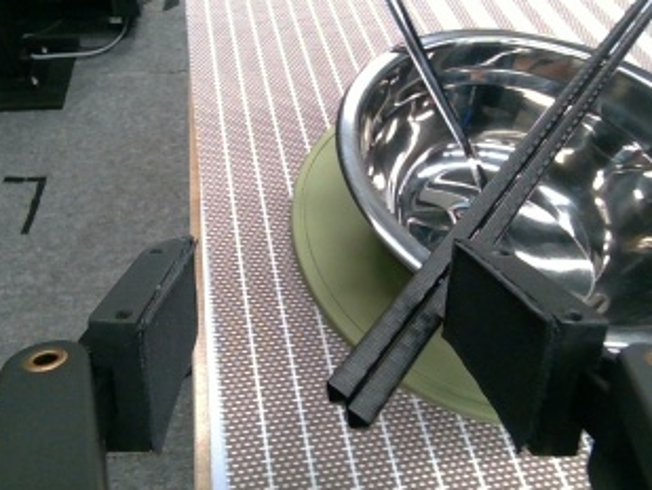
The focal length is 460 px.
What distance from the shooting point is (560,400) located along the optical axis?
7.3cm

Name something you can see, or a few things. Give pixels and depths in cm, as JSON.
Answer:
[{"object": "bowl", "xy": [564, 191], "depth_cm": 20.3}]

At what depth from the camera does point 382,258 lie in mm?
179

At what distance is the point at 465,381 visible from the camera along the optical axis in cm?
15.6

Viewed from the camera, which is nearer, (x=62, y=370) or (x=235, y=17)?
(x=62, y=370)

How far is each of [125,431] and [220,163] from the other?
15.4cm

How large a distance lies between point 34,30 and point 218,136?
147.4cm

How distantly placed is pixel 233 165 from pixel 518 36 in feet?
0.42

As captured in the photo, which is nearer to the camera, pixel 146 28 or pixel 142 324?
pixel 142 324

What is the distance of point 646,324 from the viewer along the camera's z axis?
0.13 m

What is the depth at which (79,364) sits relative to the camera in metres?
0.06

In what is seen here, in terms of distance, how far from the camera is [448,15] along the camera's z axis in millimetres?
294

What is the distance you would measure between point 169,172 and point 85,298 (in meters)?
0.36

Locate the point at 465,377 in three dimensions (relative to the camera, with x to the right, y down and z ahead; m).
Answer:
(0.046, 0.044, 0.157)

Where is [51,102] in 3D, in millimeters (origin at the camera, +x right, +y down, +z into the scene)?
(-723, -376, 1139)

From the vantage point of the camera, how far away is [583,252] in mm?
190

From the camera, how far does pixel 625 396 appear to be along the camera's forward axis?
64mm

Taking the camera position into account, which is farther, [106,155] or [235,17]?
[106,155]
